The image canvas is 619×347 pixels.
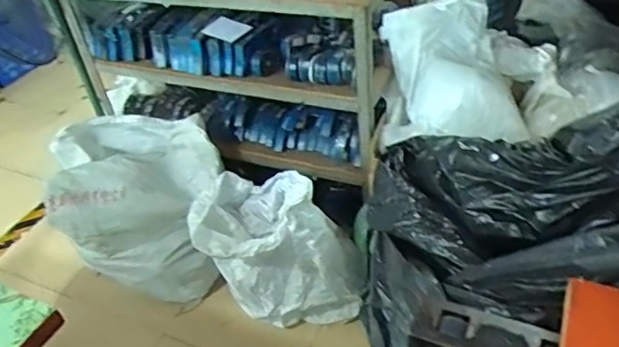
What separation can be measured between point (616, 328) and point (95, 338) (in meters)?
1.647

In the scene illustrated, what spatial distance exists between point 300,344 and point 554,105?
104.4cm

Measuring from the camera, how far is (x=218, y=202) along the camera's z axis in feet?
5.649

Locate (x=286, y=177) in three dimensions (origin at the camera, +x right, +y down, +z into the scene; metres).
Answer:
(-0.067, 0.013, 1.593)

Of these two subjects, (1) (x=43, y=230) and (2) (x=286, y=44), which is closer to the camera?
(2) (x=286, y=44)

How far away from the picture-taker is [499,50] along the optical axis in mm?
1759

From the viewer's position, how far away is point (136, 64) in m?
1.679

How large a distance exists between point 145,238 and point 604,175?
132.7cm

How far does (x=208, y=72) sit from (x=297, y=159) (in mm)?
429

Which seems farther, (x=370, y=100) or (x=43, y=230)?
(x=43, y=230)

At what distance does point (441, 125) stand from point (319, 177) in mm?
526

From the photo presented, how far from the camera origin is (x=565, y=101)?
5.016ft

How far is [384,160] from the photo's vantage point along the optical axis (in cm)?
125.0

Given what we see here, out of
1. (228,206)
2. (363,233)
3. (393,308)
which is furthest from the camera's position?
(228,206)

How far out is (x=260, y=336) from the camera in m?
1.757

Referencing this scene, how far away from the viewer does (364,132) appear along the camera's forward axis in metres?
1.605

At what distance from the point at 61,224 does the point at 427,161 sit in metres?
1.163

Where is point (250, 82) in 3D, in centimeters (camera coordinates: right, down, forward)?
(-17.9, -27.4, 164.7)

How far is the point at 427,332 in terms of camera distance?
660mm

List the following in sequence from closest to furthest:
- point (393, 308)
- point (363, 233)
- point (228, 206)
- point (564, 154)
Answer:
1. point (564, 154)
2. point (393, 308)
3. point (363, 233)
4. point (228, 206)

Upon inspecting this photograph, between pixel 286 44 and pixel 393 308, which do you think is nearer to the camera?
pixel 393 308

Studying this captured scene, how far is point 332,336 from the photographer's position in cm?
172.9

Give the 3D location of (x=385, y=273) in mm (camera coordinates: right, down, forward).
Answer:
(145, 191, 1048)
